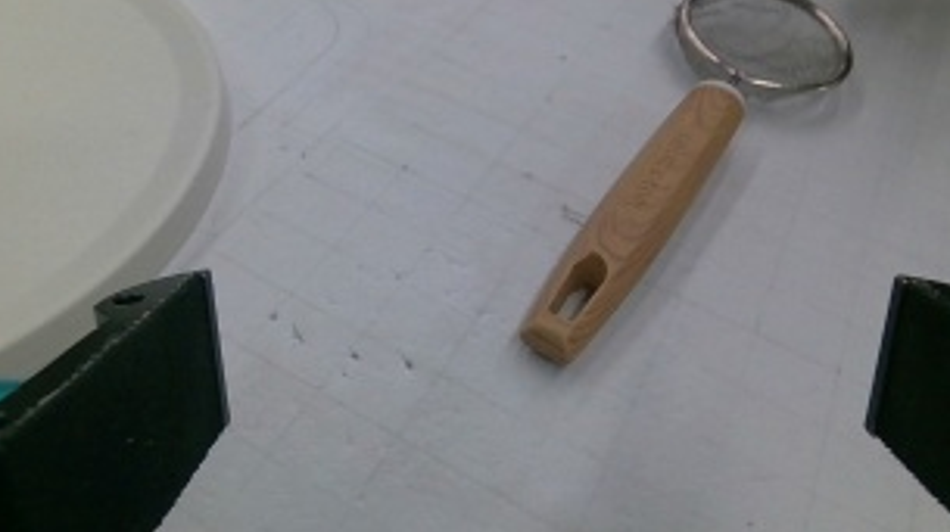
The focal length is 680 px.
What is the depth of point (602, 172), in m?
0.233
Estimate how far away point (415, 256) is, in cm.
20.1
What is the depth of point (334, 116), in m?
0.236
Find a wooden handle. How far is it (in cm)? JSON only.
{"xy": [615, 247], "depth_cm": 19.0}
